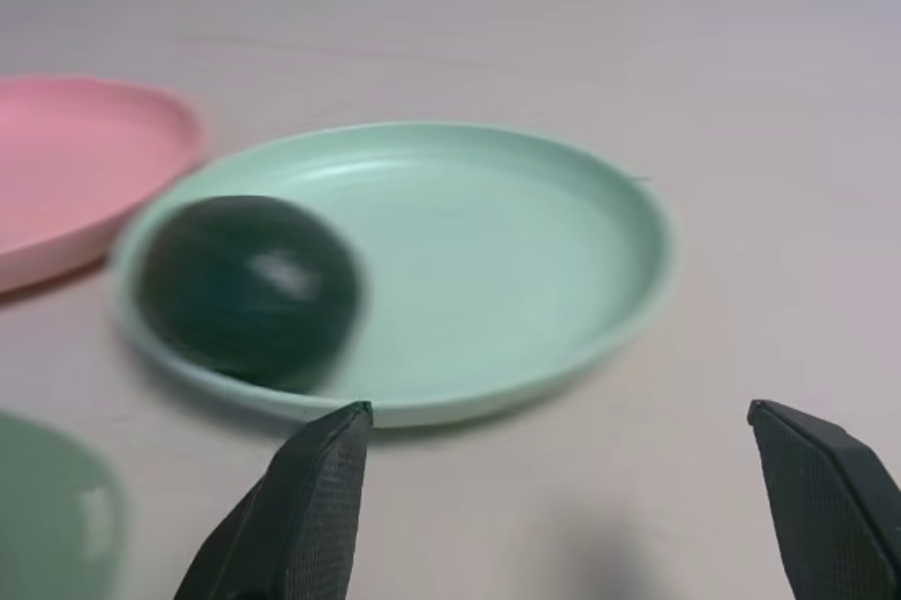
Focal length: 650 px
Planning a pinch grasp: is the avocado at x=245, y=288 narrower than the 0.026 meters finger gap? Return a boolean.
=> False
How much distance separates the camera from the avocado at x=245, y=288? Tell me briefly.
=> Roughly 0.16 meters from the viewpoint.
